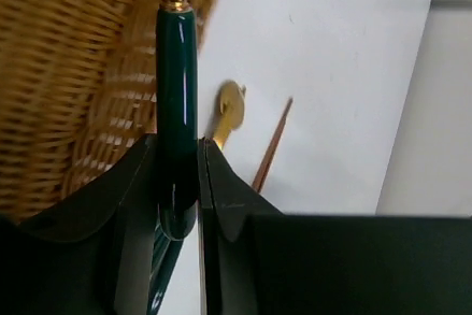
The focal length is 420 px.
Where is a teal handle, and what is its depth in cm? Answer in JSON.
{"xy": [176, 32], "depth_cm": 11.4}
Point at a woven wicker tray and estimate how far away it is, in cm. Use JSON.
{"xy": [12, 91], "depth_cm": 22.5}
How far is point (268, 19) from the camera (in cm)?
41.3
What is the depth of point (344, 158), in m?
0.618
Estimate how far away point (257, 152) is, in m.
0.434
